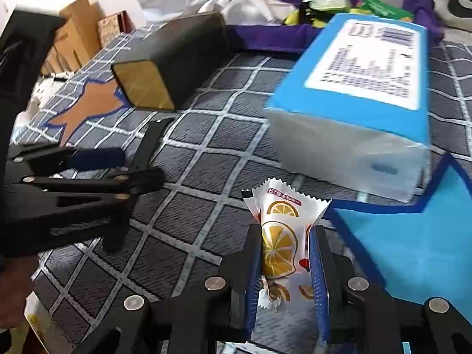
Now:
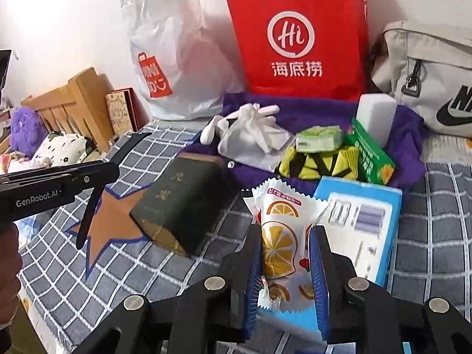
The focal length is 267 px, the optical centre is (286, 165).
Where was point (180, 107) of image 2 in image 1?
[177, 3]
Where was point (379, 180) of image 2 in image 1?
hidden
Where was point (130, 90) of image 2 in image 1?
[124, 12]
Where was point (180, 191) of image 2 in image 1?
[170, 35]
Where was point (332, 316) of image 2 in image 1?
on the gripper
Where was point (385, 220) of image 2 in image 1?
[414, 39]
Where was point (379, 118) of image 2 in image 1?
out of view
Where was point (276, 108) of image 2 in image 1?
out of view
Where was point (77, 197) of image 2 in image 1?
[58, 96]
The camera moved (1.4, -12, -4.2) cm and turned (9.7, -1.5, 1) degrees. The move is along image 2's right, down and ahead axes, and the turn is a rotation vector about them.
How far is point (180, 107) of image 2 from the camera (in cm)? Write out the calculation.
In image 1: (177, 3)
Lens distortion: too large to triangulate
Depth by eye ≈ 51.3 cm
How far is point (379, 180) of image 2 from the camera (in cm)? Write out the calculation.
In image 1: hidden, so can't triangulate
Depth by eye ≈ 31.1 cm
